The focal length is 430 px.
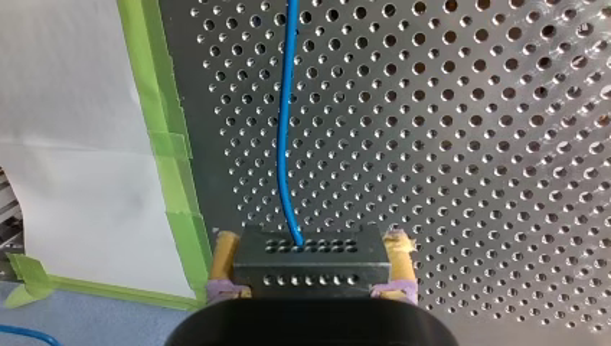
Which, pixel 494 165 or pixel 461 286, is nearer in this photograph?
pixel 494 165

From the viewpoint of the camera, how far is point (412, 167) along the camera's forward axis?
1.153 ft

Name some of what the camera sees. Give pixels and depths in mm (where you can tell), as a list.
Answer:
- perforated worktop (467, 144): 328 mm
- blue cable (286, 121)
- green tape (173, 179): 429 mm

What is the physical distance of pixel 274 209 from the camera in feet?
1.36

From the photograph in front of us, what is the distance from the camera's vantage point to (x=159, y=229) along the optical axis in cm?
47.3

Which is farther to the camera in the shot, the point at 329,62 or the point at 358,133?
the point at 358,133

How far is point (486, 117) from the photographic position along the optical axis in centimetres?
31.4

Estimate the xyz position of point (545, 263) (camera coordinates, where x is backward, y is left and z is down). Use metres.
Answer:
(-0.358, -0.195, 0.064)

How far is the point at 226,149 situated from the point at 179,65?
8.1 centimetres

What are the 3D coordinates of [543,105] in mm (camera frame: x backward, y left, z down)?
(-297, -161, -54)

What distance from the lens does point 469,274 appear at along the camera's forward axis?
15.17 inches

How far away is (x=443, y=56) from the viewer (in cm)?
30.2

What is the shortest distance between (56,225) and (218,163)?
26.1 centimetres

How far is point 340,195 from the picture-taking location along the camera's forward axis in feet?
1.26

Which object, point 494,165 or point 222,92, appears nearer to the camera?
point 494,165

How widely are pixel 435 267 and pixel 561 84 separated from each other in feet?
0.60

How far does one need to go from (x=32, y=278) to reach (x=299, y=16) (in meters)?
0.53

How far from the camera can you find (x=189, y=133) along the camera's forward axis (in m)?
0.40
